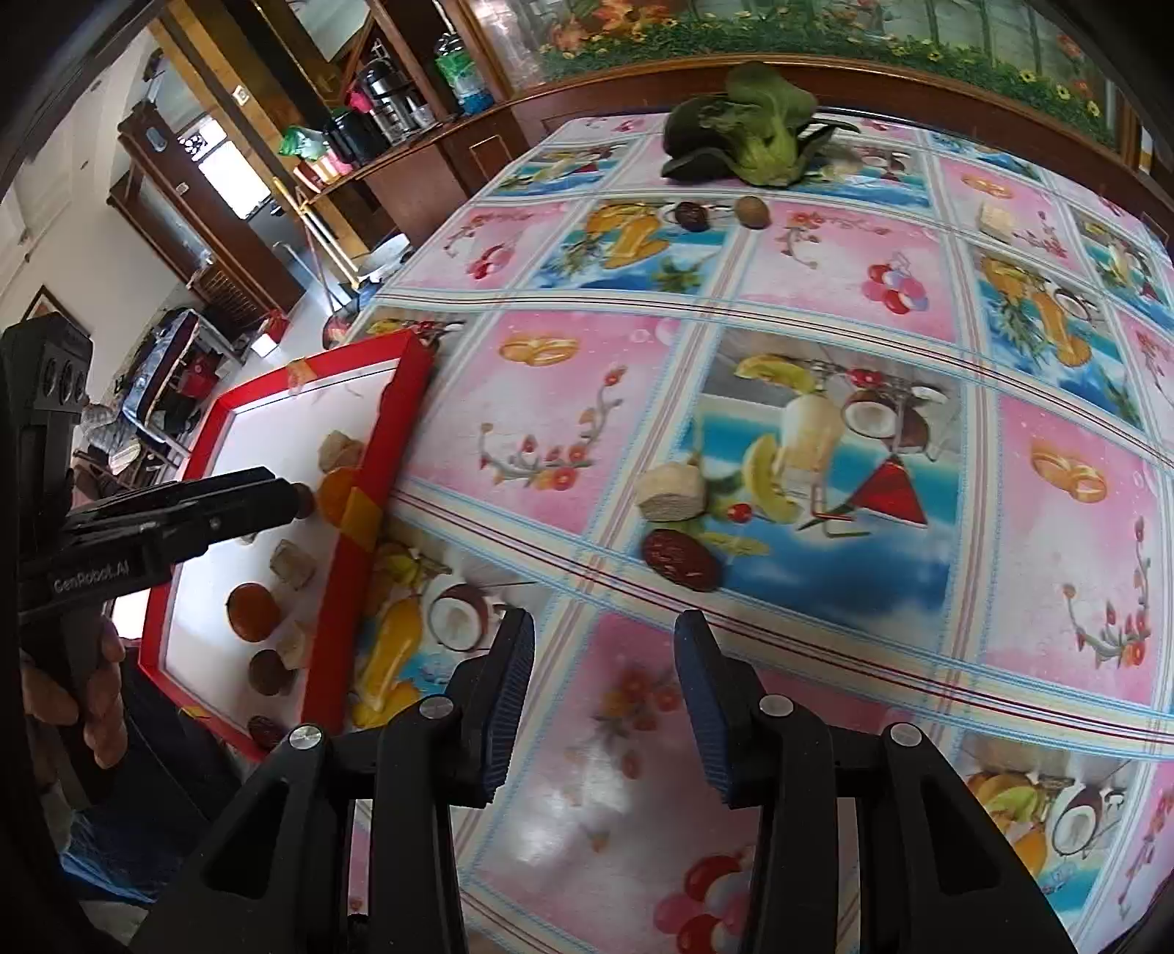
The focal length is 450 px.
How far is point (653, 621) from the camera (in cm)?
16.0
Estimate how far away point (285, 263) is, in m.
2.57
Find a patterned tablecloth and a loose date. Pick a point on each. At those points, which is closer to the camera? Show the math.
Patterned tablecloth: at (572, 381), depth ≈ 22.5 cm
Loose date: at (677, 560), depth ≈ 15.1 cm
Compare the depths: 15.1 < 22.5
Closer: loose date
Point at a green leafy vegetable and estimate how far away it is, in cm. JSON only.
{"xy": [740, 139], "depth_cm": 23.0}
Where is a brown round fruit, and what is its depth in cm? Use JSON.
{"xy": [751, 210], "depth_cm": 23.1}
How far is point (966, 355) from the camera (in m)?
0.16
